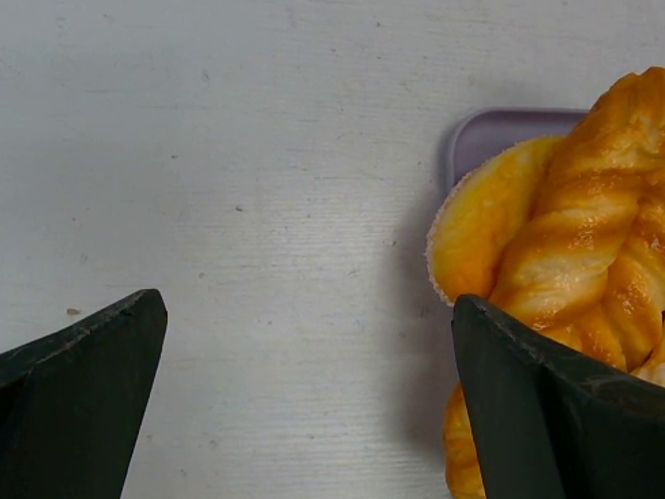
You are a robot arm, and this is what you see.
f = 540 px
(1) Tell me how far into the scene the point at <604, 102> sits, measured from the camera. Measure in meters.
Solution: Its depth is about 0.254 m.
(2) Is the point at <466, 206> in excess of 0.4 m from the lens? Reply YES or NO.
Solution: NO
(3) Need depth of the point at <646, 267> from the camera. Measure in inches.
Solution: Approximately 10.2 in.
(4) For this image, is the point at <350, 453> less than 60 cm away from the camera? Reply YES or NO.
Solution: YES
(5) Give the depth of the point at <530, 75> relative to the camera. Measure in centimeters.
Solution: The point at <530, 75> sits about 35.1 cm away.
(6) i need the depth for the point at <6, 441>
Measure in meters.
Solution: The camera is 0.077 m from the point at <6, 441>.
